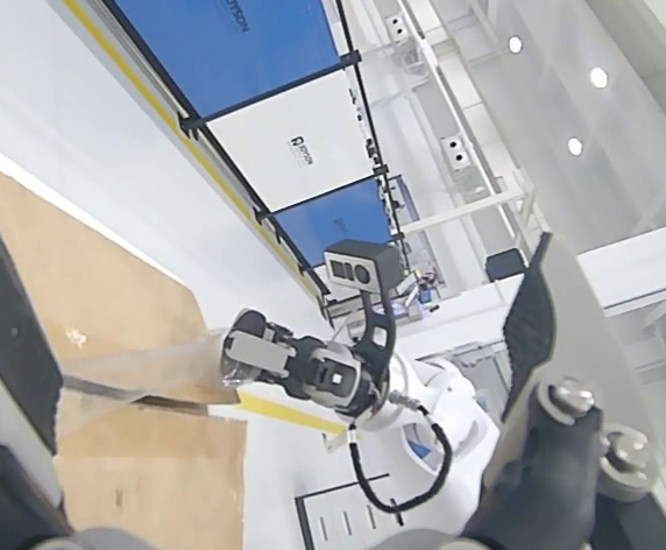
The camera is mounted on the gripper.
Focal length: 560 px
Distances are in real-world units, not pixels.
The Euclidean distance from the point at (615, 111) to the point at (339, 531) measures 16.5 ft.
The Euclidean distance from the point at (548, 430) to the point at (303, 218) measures 15.6 ft.
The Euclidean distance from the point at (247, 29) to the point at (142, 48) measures 1.8 ft.
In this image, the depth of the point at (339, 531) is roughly 10.3 ft.
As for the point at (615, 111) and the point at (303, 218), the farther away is the point at (615, 111).
